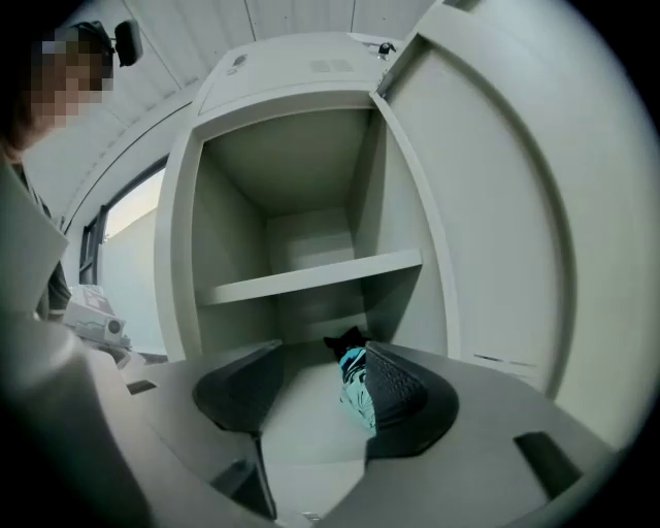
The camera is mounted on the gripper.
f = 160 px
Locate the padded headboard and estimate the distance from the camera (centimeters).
I can't spot any padded headboard.
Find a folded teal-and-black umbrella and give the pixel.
(355, 387)
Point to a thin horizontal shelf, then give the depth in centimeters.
(308, 276), 17cm
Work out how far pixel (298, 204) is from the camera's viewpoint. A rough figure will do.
The depth is 48cm.
